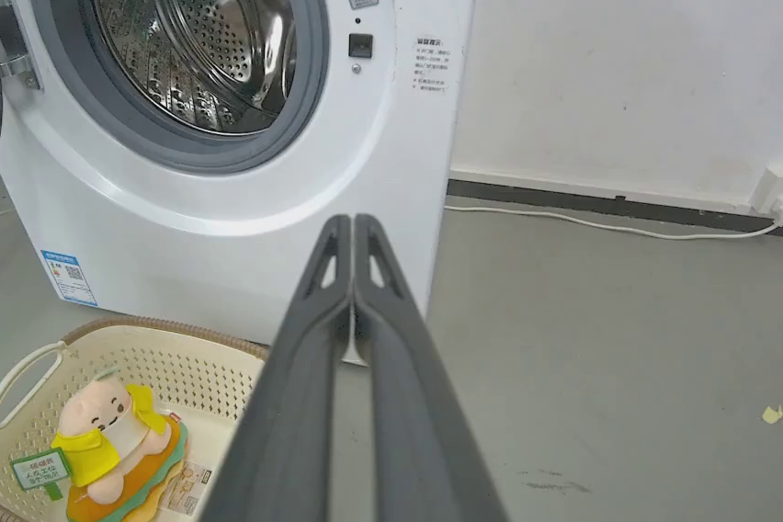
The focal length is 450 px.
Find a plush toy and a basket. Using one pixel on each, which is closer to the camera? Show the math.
Plush toy: at (125, 443), depth ~ 47.3 cm
Basket: at (198, 368), depth ~ 57.6 cm
Depths: 47.3 < 57.6
Closer to the camera: plush toy
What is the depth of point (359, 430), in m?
0.589
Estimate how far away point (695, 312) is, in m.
0.765
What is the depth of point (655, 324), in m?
0.747
